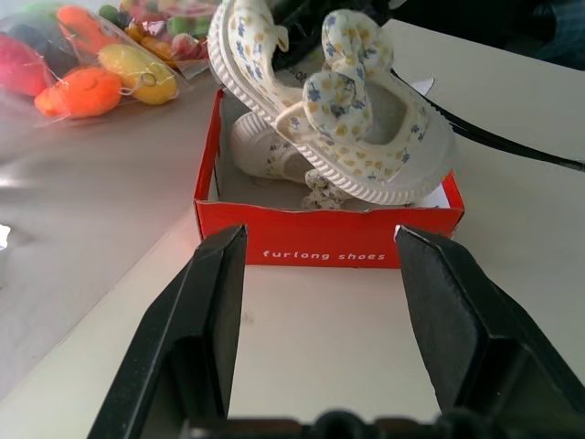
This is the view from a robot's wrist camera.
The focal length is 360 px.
Give the 3D distance separating the surface at (x=268, y=49) and the surface at (x=343, y=226). Give it in centimeters. Format: JSON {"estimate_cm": 11.8}
How much larger is the depth of the surface at (x=268, y=49) than that of the surface at (x=233, y=343) (centimeters)? Format: JSON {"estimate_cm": 10.8}
Is the surface at (x=452, y=159) less than 50 cm away from where the picture was taken? Format: JSON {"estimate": true}
Give the depth of the surface at (x=154, y=80) relative to the camera. Give it in centimeters. Format: JSON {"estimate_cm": 37.4}
What's the z-distance of the surface at (x=460, y=262) from the camera (centimeters)? Format: JSON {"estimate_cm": 7.3}
For this image, determine the depth of the surface at (x=349, y=25). Give it in centimeters. Format: JSON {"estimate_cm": 18.1}
For this image, determine the depth of the surface at (x=343, y=226). Give it in centimeters. Format: JSON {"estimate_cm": 24.2}
